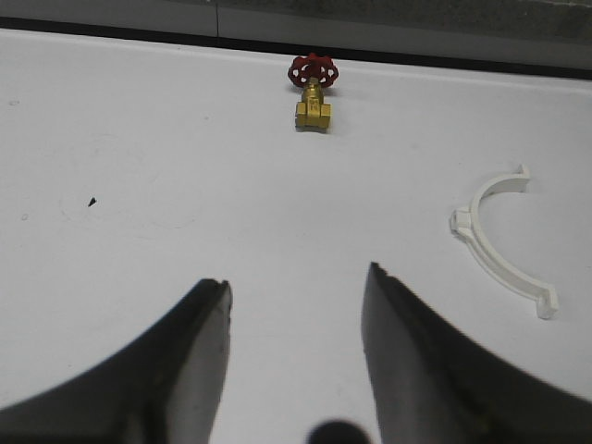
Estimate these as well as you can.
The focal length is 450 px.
- Of point (436, 25) and point (172, 387), which is a longer way from the camera?
(a) point (172, 387)
(b) point (436, 25)
- (b) point (436, 25)
- Estimate how far from the lens point (141, 153) is.
(a) 42.1 cm
(b) 74.1 cm
- (a) 42.1 cm
- Give me the range from the camera to point (474, 344).
(a) 39.3 cm
(b) 8.2 cm
(c) 18.0 cm
(d) 85.9 cm
- (b) 8.2 cm
- Looking from the camera, how much further away is point (65, 175) than point (196, 375)?
(a) 31.2 cm
(b) 57.8 cm
- (a) 31.2 cm
- What's the distance to point (523, 205) from the camera position?
(a) 21.3 cm
(b) 10.6 cm
(c) 42.9 cm
(d) 86.3 cm
- (c) 42.9 cm
